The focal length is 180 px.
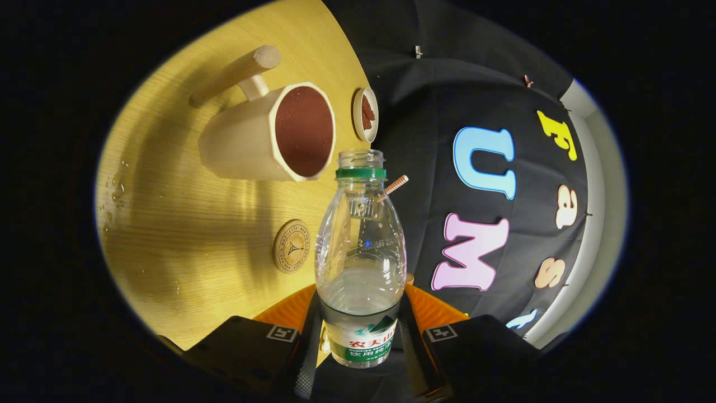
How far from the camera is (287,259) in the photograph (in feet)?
0.774

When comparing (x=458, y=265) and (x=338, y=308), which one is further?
(x=458, y=265)

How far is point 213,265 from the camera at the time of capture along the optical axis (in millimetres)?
126

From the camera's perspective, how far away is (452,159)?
636 millimetres

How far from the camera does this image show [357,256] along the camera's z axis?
96 millimetres

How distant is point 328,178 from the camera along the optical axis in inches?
13.76

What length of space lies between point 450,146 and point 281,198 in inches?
26.48

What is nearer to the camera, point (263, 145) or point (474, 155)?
point (263, 145)

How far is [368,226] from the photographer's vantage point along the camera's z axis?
0.318 feet

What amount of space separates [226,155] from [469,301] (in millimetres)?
898

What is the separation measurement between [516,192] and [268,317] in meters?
0.863

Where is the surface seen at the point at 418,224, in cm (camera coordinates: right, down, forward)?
(20.8, 6.8, 66.1)

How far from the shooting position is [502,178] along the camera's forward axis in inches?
22.93

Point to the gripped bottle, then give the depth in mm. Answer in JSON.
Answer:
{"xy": [361, 246], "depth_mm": 96}

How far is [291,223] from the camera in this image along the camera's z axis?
24.4 cm

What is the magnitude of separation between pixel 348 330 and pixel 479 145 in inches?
31.91

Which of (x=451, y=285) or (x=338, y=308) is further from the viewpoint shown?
(x=451, y=285)

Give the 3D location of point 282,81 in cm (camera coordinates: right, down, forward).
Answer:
(-11.8, -21.5, 18.7)
